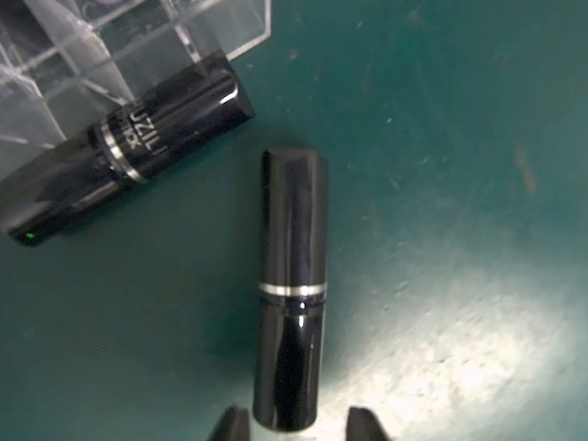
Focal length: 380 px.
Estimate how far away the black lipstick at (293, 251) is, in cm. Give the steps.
Physical span ≈ 7.5 cm
Endpoints: (286, 431), (297, 149)
Span in the image = √((297 − 286)² + (431 − 149)²) = 282 px
Depth = focal length × physical span ÷ span in the image = 380 × 7.5 ÷ 282 = 10.1 cm
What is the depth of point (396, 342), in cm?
12.8
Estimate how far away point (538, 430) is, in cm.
13.2
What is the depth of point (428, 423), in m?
0.130
